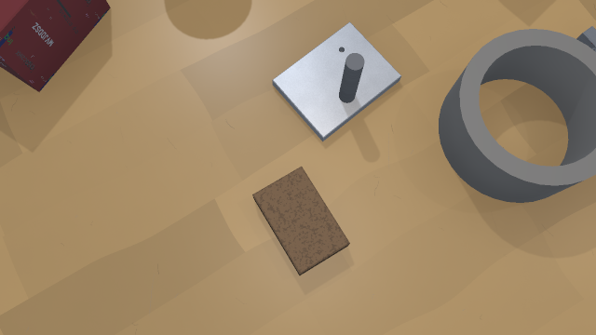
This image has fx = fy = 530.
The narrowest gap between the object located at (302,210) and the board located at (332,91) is 2.5 centimetres.
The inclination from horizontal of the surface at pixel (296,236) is 0 deg.
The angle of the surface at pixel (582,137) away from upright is 0 deg.
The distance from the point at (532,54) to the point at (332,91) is 12.7 centimetres.
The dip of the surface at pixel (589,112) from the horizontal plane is 90 deg.
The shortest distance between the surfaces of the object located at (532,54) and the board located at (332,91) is 3.3 centimetres.
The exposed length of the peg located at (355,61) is 5.0 centimetres.
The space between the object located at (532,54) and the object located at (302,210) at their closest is 8.7 centimetres.
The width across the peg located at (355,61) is 1.1 centimetres.
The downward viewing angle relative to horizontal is 75 deg.
